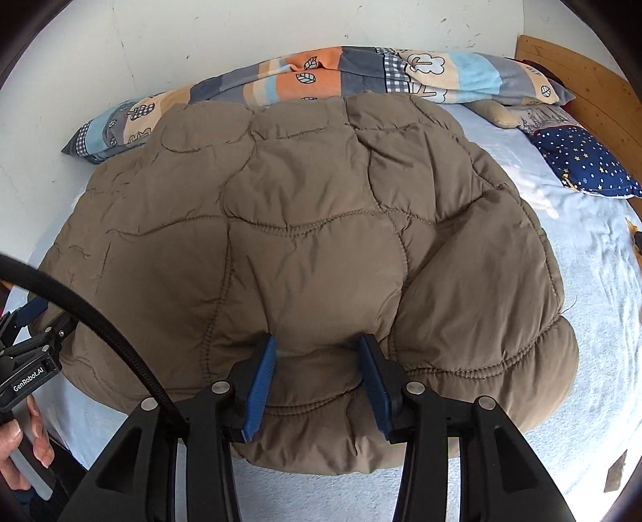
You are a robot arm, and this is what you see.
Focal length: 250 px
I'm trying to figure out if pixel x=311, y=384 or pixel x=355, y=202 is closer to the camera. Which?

Going with pixel x=311, y=384.

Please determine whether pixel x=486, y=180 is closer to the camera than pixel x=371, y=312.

No

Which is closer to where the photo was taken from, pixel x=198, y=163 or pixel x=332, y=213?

Pixel x=332, y=213 is in front.

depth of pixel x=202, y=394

Depth: 6.8 cm.

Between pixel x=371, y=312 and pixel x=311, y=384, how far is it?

I get 4.0 cm.

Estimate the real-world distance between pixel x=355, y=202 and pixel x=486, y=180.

roughly 10.6 cm

